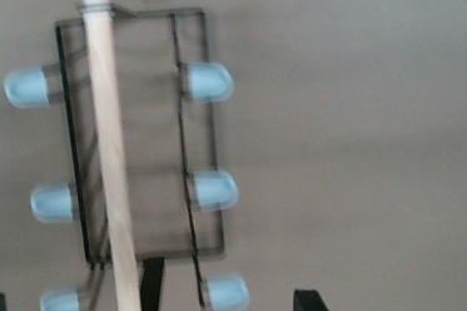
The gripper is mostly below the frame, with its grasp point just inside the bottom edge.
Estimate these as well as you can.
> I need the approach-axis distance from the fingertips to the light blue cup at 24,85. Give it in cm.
12.9 cm.
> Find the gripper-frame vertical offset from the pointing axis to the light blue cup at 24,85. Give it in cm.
7.0 cm up.
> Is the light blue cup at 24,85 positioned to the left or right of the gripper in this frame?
Left.
